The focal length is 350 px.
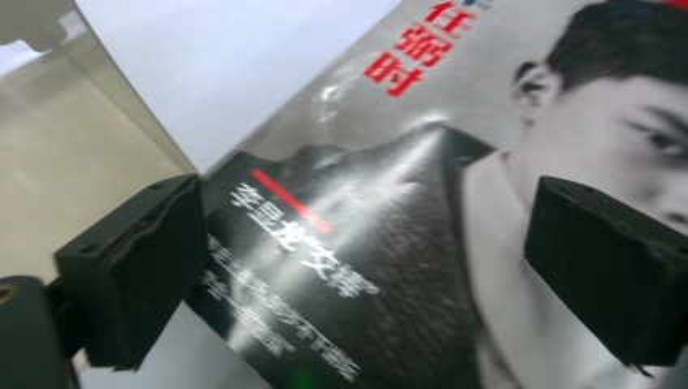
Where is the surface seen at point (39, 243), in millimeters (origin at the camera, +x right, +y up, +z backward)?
(-115, -19, -132)

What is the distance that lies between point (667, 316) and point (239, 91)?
166 mm

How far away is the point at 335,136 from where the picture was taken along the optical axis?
11.4 cm

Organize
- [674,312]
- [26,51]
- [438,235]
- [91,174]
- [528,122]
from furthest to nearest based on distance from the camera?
1. [26,51]
2. [91,174]
3. [528,122]
4. [438,235]
5. [674,312]

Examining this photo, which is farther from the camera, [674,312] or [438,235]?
[438,235]

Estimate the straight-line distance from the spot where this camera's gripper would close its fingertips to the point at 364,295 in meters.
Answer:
0.032

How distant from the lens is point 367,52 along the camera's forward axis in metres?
0.142

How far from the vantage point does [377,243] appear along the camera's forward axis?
9.3 cm

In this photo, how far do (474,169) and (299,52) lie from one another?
11.7 cm

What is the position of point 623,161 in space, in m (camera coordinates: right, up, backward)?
(0.098, 0.012, -0.122)

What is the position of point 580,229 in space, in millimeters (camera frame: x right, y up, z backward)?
(51, -8, -75)

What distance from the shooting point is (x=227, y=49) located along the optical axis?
0.585ft

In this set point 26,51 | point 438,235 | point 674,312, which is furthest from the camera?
point 26,51

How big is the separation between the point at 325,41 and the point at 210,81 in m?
0.062

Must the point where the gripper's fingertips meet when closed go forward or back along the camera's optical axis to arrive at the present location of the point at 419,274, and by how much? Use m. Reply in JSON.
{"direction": "back", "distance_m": 0.024}

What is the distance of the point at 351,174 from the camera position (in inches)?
4.02

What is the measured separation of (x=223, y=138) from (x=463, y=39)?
0.364ft

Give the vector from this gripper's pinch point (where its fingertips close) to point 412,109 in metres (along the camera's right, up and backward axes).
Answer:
(0.014, 0.036, -0.007)

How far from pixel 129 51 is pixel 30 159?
0.225ft

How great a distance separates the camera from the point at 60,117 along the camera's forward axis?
156mm

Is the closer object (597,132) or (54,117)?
(597,132)

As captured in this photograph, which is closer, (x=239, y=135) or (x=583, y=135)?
(x=583, y=135)

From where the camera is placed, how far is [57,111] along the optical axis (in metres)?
0.157

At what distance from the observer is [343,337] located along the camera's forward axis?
0.083 meters

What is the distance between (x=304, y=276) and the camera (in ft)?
0.291

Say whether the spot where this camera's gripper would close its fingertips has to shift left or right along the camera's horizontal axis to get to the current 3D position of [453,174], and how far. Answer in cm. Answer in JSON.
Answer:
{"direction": "right", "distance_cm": 2.2}

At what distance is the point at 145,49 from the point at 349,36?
0.342 feet
